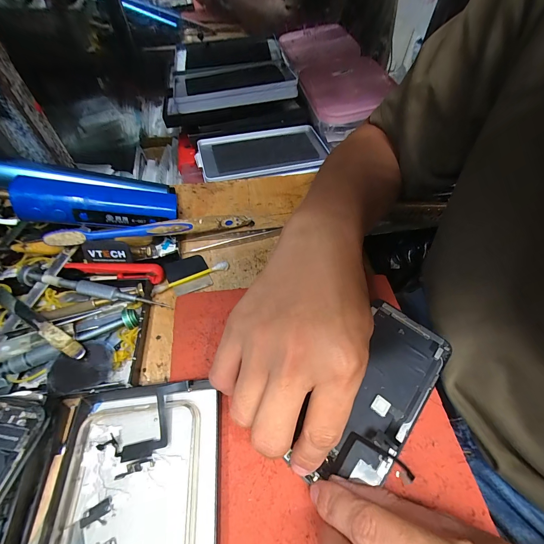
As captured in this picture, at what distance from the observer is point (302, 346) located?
0.14 m

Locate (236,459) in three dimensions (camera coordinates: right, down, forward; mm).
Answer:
(-24, 127, 183)

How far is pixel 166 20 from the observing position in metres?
0.56

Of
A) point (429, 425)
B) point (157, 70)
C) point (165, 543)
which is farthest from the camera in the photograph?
point (157, 70)

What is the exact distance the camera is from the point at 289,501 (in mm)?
170

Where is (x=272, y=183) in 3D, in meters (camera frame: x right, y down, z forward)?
(0.001, -0.113, 0.363)

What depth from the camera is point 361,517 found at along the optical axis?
131mm

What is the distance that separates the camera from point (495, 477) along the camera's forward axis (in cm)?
28.4

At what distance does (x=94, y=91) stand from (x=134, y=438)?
71.9 cm

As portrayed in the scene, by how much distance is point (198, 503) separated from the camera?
0.17 m

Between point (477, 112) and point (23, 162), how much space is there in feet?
1.31

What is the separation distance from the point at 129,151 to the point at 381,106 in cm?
48.0

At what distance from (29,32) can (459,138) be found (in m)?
0.72

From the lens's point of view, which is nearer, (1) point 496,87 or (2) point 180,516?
(2) point 180,516

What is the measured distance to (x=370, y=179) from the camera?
26.3 cm

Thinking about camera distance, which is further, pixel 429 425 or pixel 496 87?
pixel 496 87

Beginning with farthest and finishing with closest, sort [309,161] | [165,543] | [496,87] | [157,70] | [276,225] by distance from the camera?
1. [157,70]
2. [309,161]
3. [276,225]
4. [496,87]
5. [165,543]

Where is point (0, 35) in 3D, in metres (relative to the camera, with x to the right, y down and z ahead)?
(-0.476, -0.414, 0.519)

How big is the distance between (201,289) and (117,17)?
23.05 inches

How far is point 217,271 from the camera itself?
0.28m

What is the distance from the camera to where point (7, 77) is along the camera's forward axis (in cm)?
23.3

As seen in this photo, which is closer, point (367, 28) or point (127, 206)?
point (127, 206)

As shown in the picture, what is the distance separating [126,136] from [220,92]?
276 millimetres
